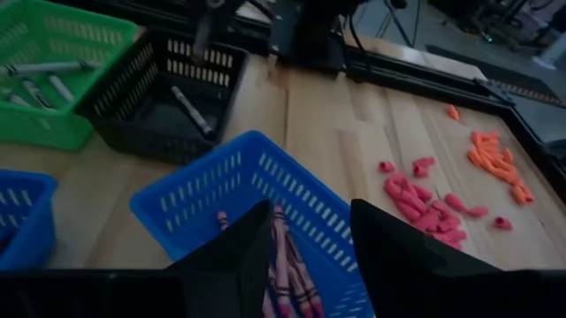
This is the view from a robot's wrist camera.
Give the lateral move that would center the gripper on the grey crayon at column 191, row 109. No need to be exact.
0.11 m left, more or less.
